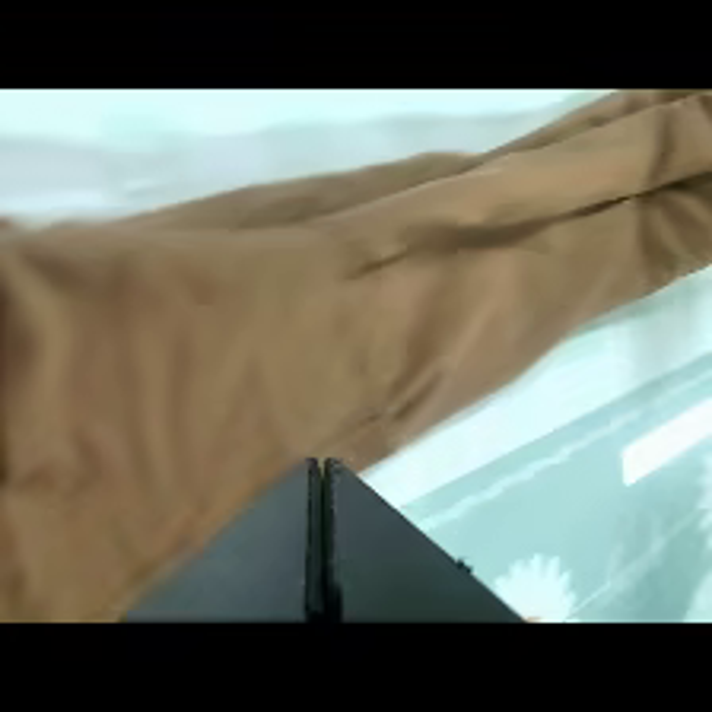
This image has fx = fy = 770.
Depth estimate for the spot at pixel 522,564, please. In millimetres, please. No need to be exact. Just the number.
Answer:
488
What's the as-the-crow-flies distance from the spot at pixel 138,128 to the spot at pixel 522,564? In millimetres, please. No need to be exact. Just the number.
Answer:
349
What's the depth of the spot at pixel 138,128 in this frame? In millimetres, please. No need to be exact. Just the number.
Answer:
306
